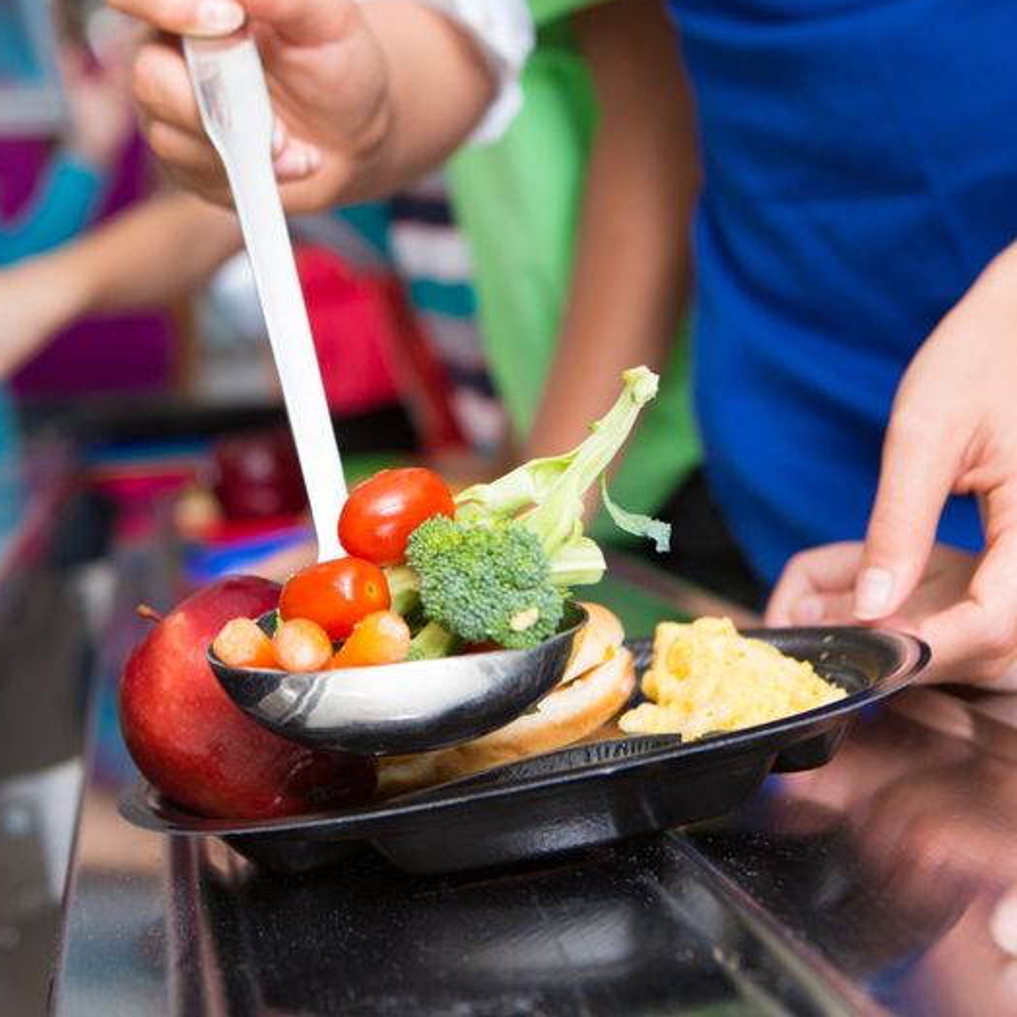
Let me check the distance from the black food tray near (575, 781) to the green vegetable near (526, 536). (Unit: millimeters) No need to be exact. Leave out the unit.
76

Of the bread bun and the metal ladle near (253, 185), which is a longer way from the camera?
metal ladle

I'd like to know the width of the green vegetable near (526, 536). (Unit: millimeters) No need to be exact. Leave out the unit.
45

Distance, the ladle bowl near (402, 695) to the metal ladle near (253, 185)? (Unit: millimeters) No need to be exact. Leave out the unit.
278

